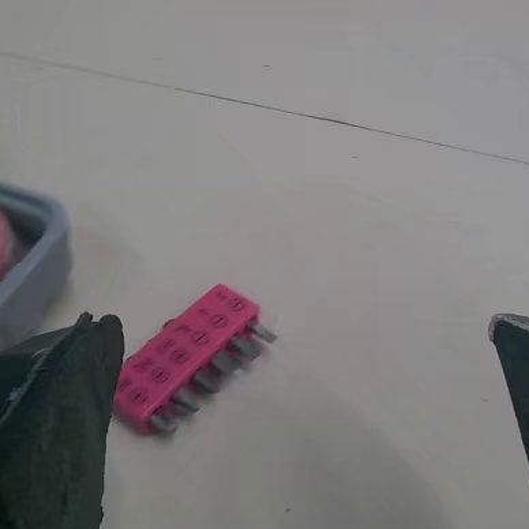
the pink tape measure at (x=209, y=341) aperture needed: 2 centimetres
the pink tape measure at (x=209, y=341) real-world length: 5 centimetres
distance from camera to the pink tape measure at (x=209, y=341): 15 centimetres
